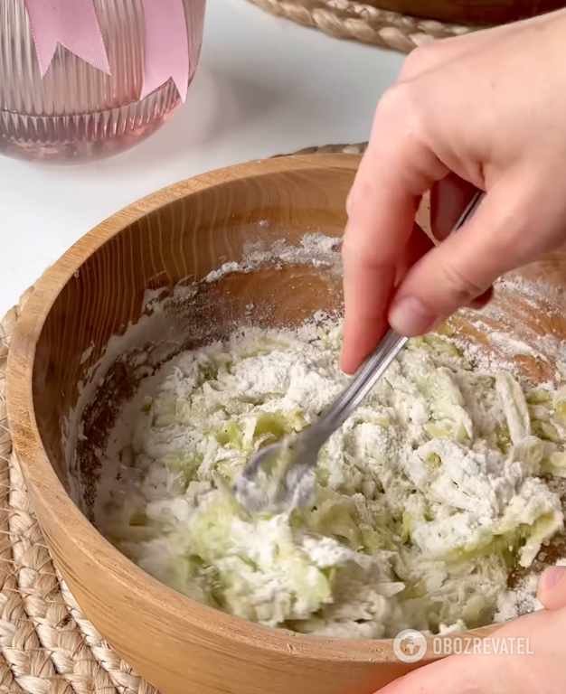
### How far does the camera sit from the metal fork located at (321,429)? Use mm.
approx. 474 millimetres

### distance from camera to the fork handle located at (376,361)? Use mm.
approx. 463 millimetres

### camera to point (8,502) distance pls
Use mm.
approx. 472 millimetres

